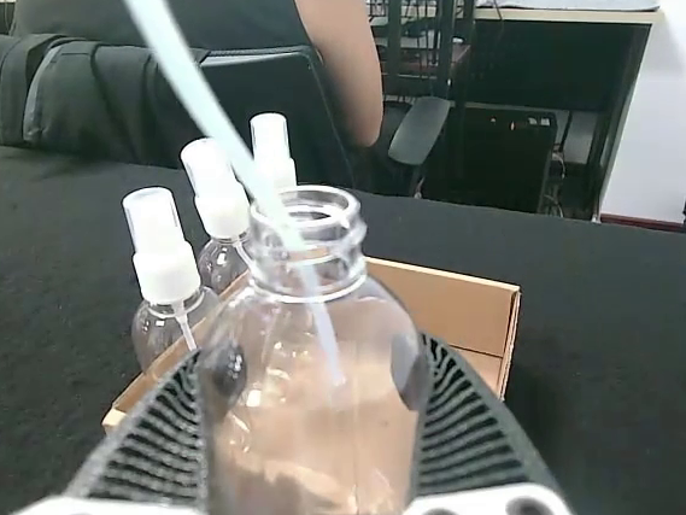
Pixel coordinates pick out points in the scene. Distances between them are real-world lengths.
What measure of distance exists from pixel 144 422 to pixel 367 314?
45 mm

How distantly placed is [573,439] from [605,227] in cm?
19.9

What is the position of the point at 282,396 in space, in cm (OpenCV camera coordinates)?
(-1.1, 2.6, 10.3)

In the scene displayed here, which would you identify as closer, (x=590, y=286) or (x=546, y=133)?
(x=590, y=286)

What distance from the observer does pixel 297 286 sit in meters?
0.104

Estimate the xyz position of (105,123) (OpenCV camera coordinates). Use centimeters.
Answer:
(-25.4, -14.3, 58.5)

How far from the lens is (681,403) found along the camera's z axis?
0.286m

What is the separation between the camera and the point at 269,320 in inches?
4.19

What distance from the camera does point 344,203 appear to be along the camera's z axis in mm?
106

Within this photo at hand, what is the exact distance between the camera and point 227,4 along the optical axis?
617mm

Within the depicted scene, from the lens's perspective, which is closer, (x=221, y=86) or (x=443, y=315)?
(x=443, y=315)

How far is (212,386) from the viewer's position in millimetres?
109

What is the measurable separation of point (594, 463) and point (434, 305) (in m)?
0.111

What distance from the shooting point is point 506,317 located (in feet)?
0.983

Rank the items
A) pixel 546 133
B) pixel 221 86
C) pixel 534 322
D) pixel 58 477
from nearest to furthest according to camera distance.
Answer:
pixel 58 477
pixel 534 322
pixel 221 86
pixel 546 133

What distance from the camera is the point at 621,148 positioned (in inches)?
68.47

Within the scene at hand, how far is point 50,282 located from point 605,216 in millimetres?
1835
